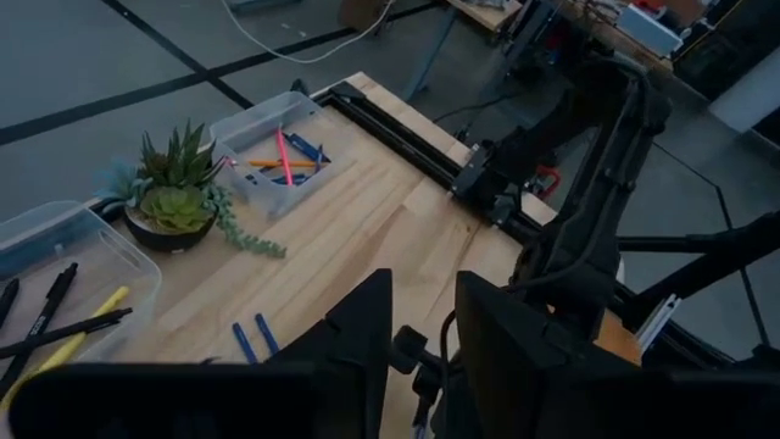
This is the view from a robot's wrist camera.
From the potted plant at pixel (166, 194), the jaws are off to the right as seen in the photo.
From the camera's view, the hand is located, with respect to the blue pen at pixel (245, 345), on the right.
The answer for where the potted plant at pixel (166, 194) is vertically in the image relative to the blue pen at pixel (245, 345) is up.
